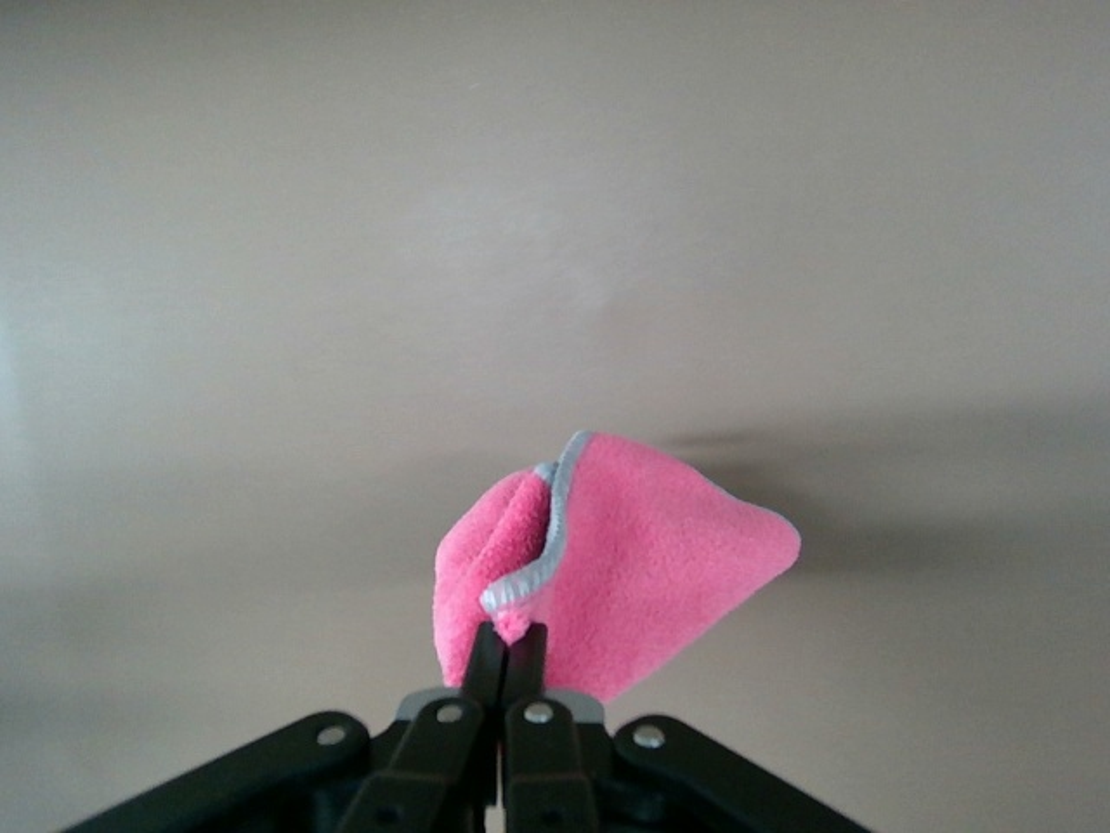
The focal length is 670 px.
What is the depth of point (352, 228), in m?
0.43
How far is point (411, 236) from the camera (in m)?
0.42
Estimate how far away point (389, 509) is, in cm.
45.2
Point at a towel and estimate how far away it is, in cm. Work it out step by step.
Position in the image: (611, 545)
Opposite edges: (516, 472), (663, 661)
Apparent size = sqrt((663 - 516)^2 + (661 - 472)^2) = 239 px
Real size: about 6.8 cm
Distance from the camera = focal length * real size / apparent size = 670 * 6.8 / 239 = 19.1 cm
